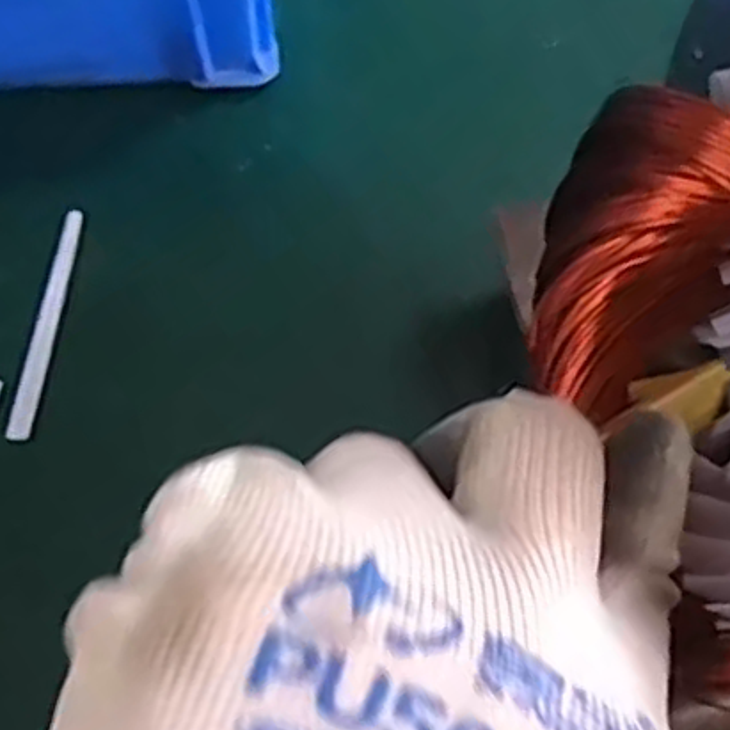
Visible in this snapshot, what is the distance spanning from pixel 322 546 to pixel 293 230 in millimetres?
219

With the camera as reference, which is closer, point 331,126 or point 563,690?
point 563,690

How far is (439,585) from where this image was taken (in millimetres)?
140

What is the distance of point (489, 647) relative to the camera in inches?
5.30

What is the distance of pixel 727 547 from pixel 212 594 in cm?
13.0

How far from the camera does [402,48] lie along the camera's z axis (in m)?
0.39

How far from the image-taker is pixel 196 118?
14.51 inches

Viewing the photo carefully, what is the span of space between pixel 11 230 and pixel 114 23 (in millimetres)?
73

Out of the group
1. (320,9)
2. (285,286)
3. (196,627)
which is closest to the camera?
(196,627)

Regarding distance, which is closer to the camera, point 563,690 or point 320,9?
point 563,690

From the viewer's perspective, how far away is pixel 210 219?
1.159 feet

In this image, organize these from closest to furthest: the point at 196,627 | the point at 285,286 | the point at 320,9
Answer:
the point at 196,627 → the point at 285,286 → the point at 320,9

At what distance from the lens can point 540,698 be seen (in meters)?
0.13

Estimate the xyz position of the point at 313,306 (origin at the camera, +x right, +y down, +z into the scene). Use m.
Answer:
(-0.016, -0.018, 0.337)

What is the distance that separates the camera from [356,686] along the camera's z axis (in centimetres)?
13.0

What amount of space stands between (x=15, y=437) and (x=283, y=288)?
94 millimetres

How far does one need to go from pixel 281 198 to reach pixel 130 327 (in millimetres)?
66

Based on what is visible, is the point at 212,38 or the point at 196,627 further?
the point at 212,38

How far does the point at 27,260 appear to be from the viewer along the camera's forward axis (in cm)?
34.7

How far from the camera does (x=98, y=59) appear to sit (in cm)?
36.3

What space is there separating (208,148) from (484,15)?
115 mm

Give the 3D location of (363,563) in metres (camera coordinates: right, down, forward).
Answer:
(0.000, 0.027, 0.139)

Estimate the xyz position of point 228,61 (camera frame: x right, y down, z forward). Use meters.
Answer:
(-0.045, -0.101, 0.366)
